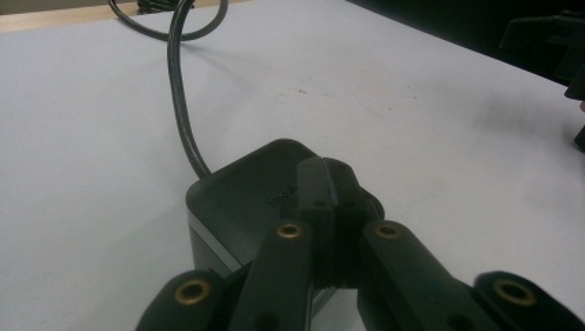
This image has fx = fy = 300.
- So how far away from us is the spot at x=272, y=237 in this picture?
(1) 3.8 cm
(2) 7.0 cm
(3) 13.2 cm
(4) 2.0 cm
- 2
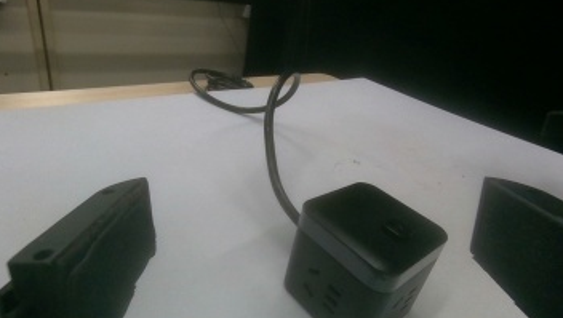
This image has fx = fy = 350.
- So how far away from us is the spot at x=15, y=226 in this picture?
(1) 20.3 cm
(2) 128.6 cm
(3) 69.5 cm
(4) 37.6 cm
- 1
